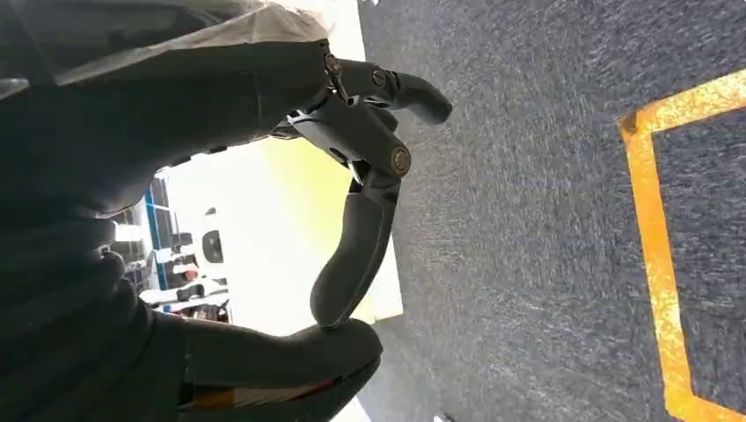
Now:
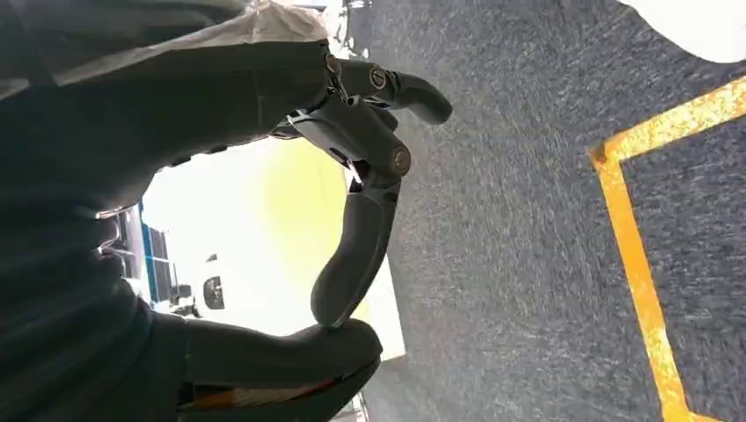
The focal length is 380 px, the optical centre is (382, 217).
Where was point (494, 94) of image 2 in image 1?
[516, 50]
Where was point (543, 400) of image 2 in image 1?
[540, 370]
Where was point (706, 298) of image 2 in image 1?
[731, 286]
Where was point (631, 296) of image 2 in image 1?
[646, 277]
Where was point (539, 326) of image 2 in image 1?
[543, 299]
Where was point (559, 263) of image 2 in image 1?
[570, 237]
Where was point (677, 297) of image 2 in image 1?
[698, 282]
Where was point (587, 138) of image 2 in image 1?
[617, 105]
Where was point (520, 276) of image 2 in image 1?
[527, 247]
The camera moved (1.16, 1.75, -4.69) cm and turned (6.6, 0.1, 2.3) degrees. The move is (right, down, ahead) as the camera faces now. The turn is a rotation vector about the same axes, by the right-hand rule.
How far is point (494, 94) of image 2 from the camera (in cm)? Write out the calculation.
Same point in image 1: (516, 50)
Lens distortion: small
Corrected for the turn = (516, 50) rotated by (-6.6, -0.1, -2.3) degrees = (504, 95)
Parallax in x = 504 - 494 = 10 px
Pixels from centre = 504 - 382 = 122 px
Depth = (focal length · move right - pixels from centre · move ahead) / parallax = (380 · 1.16 - 122 · (-4.69)) / 10 = (440.8 - (-572.18)) / 10 = 1012.98 / 10 = 101.3 cm
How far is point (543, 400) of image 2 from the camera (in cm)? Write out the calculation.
Same point in image 1: (540, 370)
Lens distortion: small
Corrected for the turn = (540, 370) rotated by (-6.6, -0.1, -2.3) degrees = (555, 416)
Parallax in y = 416 - 400 = 16 px
Pixels from centre = 416 - 217 = 199 px
Depth = (focal length · move down - pixels from centre · move ahead) / parallax = (380 · 1.75 - 199 · (-4.69)) / 16 = (665 - (-933.31)) / 16 = 1598.31 / 16 = 99.9 cm
